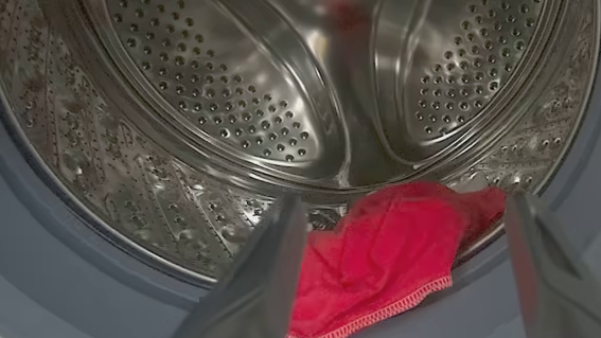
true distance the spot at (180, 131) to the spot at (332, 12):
21 centimeters
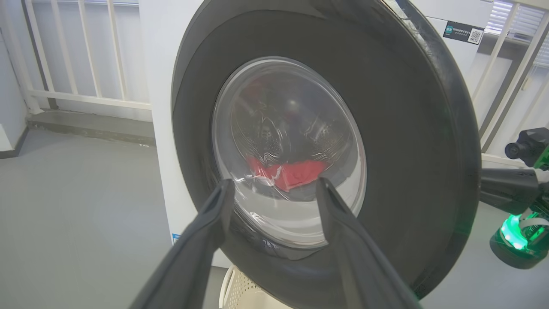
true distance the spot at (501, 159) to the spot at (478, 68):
64 centimeters
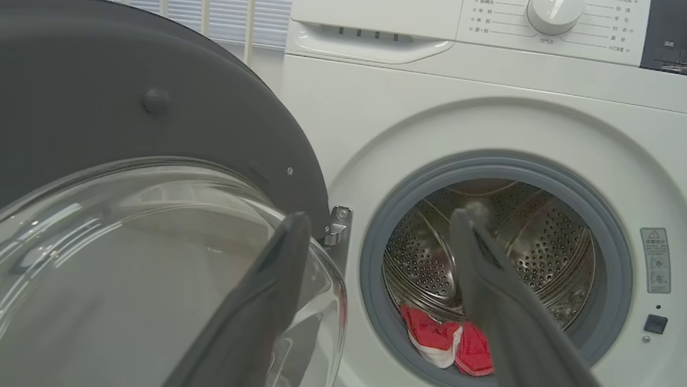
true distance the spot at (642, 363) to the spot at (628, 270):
13 centimeters
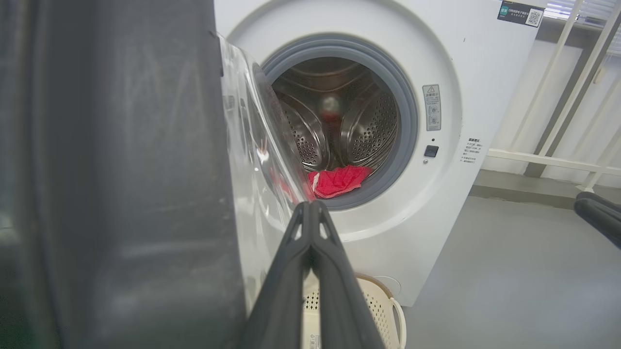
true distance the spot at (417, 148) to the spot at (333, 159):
42 centimeters
